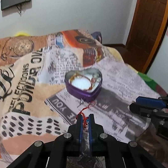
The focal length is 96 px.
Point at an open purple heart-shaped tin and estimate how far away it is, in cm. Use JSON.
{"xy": [86, 94], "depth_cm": 21.5}
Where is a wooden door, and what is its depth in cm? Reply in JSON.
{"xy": [148, 24], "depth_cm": 113.6}
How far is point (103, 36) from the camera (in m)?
1.592
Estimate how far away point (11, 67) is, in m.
0.250
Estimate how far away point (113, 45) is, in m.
1.887
